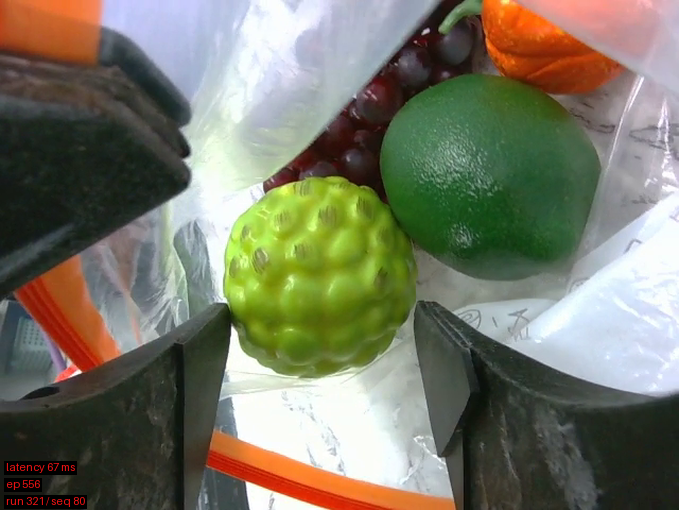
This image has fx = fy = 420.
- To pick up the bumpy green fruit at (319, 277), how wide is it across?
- 0.066 metres
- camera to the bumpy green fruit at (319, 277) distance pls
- 0.129 metres
